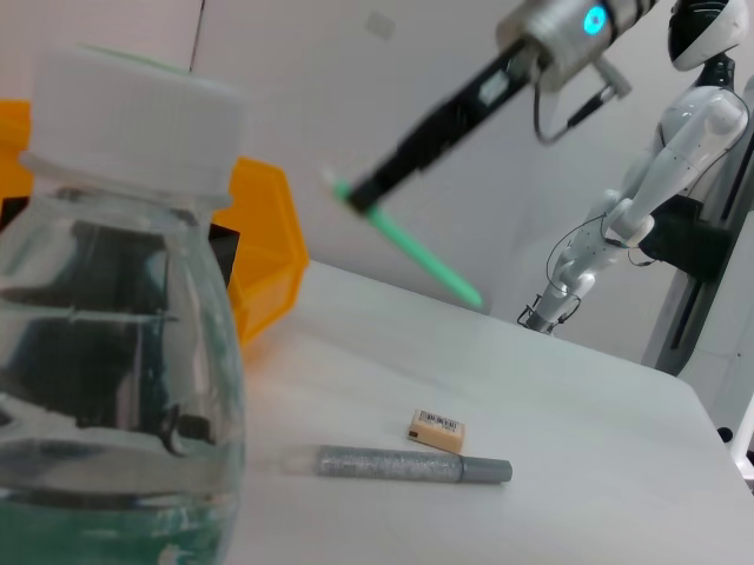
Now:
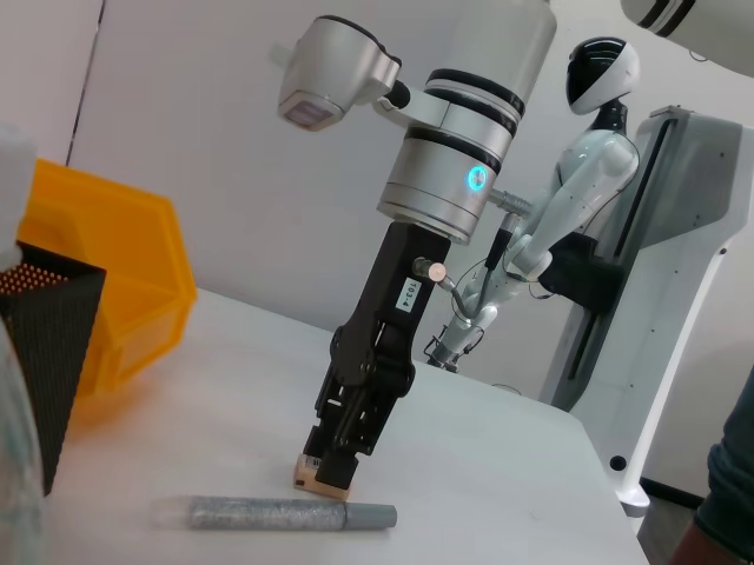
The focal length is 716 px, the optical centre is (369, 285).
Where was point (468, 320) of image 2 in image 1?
[563, 288]
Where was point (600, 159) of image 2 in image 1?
[706, 117]
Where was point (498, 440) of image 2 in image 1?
[607, 403]
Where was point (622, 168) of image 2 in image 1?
[730, 126]
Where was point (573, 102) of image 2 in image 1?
[675, 58]
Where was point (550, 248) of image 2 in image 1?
[652, 212]
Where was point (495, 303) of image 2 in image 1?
[592, 270]
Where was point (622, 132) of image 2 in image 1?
[729, 88]
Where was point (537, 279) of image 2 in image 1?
[638, 245]
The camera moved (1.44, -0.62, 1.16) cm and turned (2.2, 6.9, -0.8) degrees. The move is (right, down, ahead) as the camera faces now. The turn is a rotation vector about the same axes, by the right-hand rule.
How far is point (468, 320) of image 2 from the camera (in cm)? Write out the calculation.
Match in image 1: (563, 288)
Lens distortion: small
Without the rotation = (563, 288) rotated by (-2.2, -6.9, 0.8) degrees = (473, 317)
Disparity in x = 473 - 468 = 5 px, too small to triangulate
Depth ~ 193.6 cm
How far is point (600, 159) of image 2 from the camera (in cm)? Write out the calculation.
Match in image 1: (706, 117)
Lens distortion: small
Without the rotation = (706, 117) rotated by (-2.2, -6.9, 0.8) degrees = (606, 157)
Disparity in x = 606 - 600 = 6 px, too small to triangulate
Depth ~ 178.2 cm
